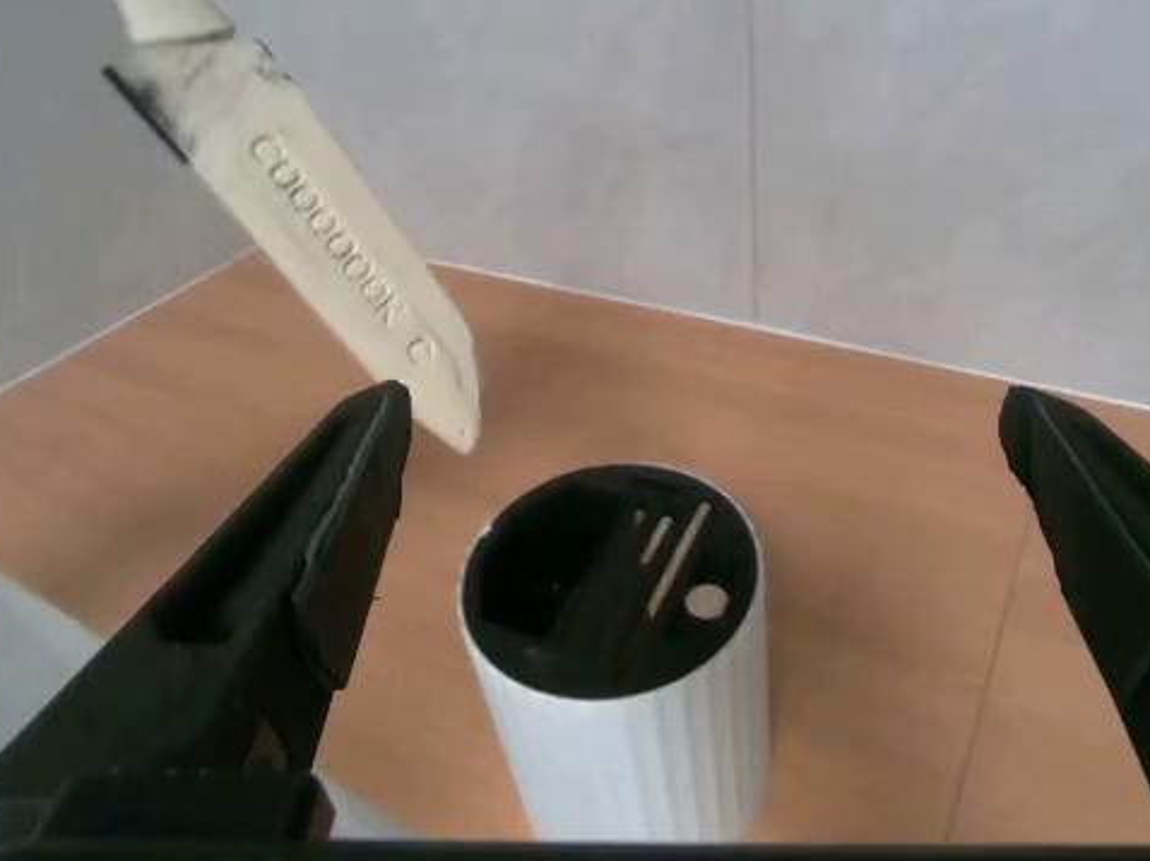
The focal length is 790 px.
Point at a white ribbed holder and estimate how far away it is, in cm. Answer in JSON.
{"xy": [638, 766], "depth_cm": 35.5}
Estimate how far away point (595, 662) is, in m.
0.345
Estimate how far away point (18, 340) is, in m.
0.902
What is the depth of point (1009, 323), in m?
0.715
